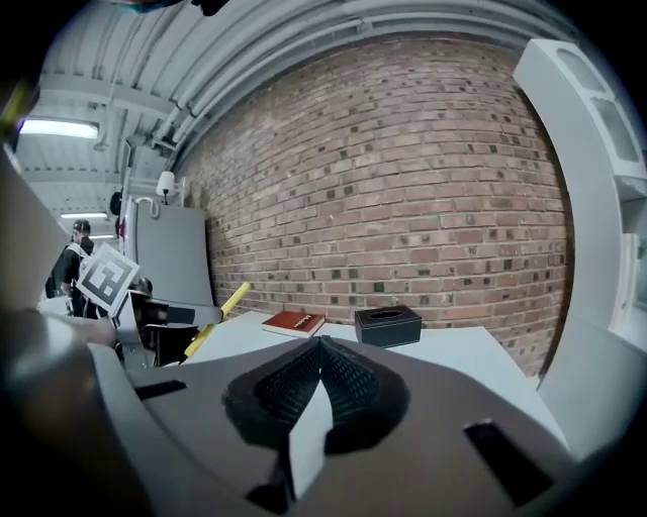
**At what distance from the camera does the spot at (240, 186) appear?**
86.3cm.

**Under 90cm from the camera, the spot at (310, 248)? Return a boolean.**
true

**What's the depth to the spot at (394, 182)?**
It's about 52.0cm away.

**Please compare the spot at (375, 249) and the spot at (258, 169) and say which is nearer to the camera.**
The spot at (375, 249) is in front.

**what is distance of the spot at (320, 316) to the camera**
I'd estimate 66.6cm.

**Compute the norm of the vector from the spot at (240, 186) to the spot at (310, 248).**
Around 66.7cm, point to point.

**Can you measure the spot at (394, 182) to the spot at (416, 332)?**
Approximately 54.3cm.

